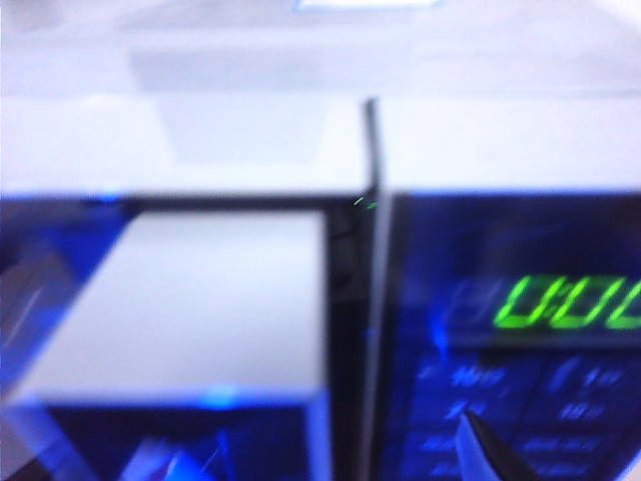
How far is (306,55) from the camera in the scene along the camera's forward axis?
0.371ft

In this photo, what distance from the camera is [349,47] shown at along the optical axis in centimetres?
11.6

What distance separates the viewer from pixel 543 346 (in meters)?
0.097

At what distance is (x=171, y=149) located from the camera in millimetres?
82

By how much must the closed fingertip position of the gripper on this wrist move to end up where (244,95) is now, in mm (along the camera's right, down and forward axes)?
(-8, -68, 2)

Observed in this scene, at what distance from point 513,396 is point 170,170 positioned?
9.2 cm

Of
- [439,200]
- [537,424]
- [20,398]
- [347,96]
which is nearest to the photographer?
[20,398]

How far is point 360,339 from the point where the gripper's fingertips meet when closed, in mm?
23

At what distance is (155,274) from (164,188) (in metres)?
0.015

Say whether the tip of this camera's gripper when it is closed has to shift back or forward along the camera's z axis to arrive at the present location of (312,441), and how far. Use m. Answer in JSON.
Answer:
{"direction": "back", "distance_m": 0.037}

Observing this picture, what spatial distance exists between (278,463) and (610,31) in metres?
0.130

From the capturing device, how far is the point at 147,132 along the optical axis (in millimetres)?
87

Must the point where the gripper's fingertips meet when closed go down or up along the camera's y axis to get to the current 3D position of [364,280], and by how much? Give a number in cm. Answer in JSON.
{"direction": "up", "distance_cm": 2.9}

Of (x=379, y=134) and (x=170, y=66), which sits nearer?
(x=379, y=134)

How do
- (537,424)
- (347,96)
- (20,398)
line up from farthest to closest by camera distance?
(537,424) > (347,96) > (20,398)

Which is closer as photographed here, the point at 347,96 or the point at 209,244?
the point at 209,244

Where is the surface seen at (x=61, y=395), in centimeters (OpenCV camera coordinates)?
(-3.1, 1.8, 5.3)

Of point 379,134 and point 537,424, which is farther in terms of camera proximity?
point 537,424

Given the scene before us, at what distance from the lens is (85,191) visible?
7.5 cm

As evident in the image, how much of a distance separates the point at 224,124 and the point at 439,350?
0.065 meters

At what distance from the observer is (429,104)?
0.092m

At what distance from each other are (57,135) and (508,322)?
95mm

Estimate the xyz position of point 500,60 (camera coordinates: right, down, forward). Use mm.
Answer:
(40, -41, 106)

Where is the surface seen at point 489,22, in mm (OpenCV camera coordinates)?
(45, -60, 127)

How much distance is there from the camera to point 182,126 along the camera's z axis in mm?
88

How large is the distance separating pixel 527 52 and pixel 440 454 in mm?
107

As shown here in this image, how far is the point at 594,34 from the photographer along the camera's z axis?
0.117m
